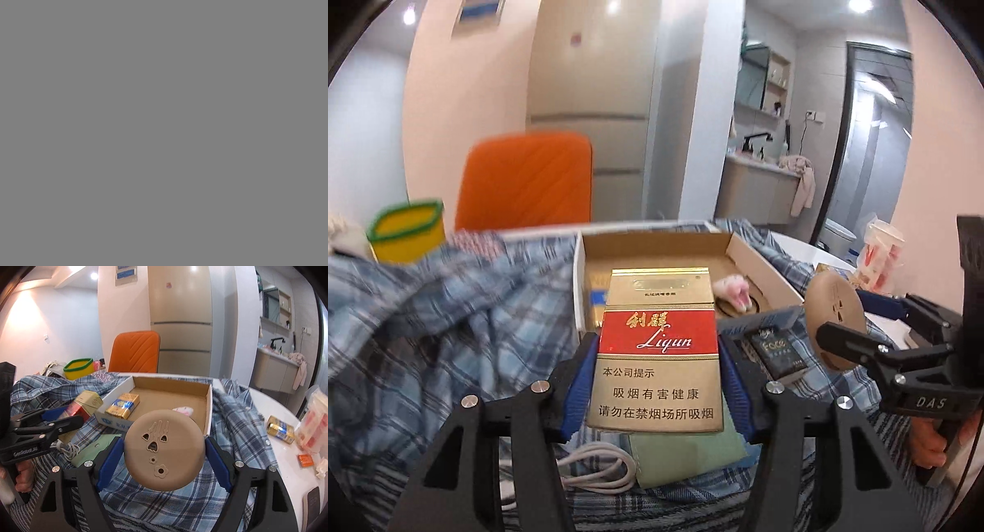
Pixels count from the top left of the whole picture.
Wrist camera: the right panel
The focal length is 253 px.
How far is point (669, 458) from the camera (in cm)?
12.5
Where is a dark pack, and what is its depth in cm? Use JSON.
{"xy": [776, 351], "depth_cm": 21.4}
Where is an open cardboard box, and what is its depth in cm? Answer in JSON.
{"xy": [651, 240], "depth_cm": 36.1}
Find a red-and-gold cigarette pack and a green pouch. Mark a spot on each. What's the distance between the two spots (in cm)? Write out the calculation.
Red-and-gold cigarette pack: at (656, 392), depth ~ 9.4 cm
Green pouch: at (689, 454), depth ~ 12.5 cm
Offset in the image plane ~ 6.7 cm
Depth offset = 12.5 - 9.4 = 3.1 cm
Distance = sqrt(offset in the image plane**2 + depth offset**2) = sqrt(6.7**2 + 3.1**2) = 7.4 cm
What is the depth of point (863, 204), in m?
2.356
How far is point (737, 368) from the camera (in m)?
0.089
